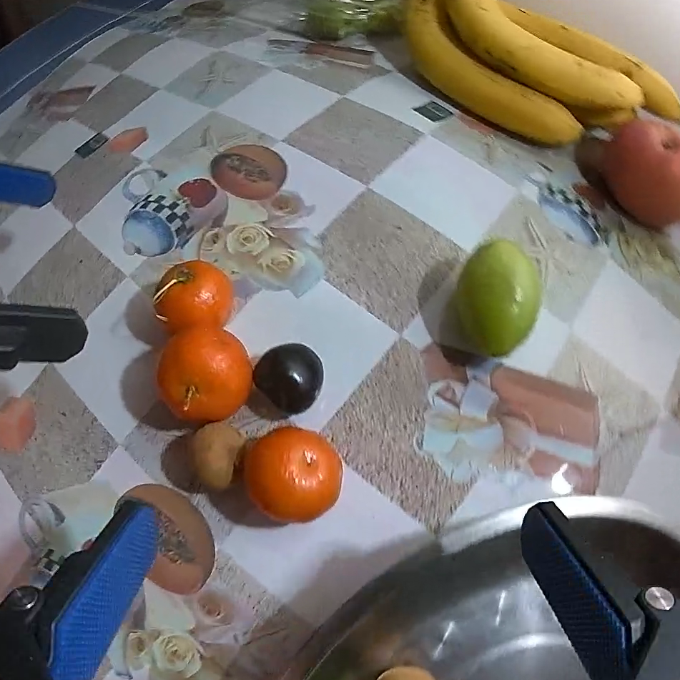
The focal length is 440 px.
> On the image's horizontal axis, does the dark plum fall left or right of the steel bowl located at 490,612?
left
> Horizontal direction for moving the steel bowl located at 490,612 to the small brown fruit located at 216,452? (left/right)
left
> Compared to the small brown fruit located at 216,452, is the steel bowl located at 490,612 down or up on screen?
down
> Is the dark plum thinner than 4 centimetres across? Answer yes or no.
yes
